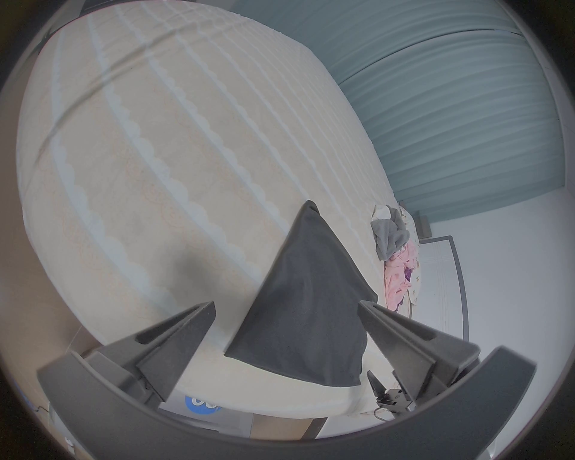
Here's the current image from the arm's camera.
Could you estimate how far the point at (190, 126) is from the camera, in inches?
roughly 5.5 inches

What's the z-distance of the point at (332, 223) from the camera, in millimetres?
roughly 301 millimetres

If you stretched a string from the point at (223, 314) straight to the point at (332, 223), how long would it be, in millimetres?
roughly 245 millimetres

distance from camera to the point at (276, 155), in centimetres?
roughly 22.8 centimetres

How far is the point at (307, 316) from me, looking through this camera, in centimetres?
roughly 19.3 centimetres

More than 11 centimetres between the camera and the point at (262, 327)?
yes

